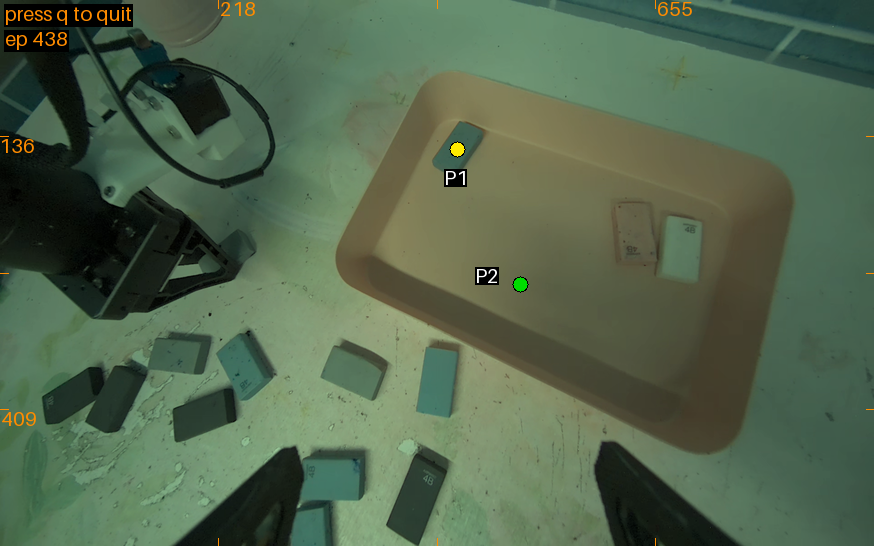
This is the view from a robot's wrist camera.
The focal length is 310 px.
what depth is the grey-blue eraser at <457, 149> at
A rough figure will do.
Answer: The depth is 27 cm.
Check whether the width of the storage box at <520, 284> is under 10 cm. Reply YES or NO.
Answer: NO.
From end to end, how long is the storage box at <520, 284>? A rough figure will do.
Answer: About 28 cm, I think.
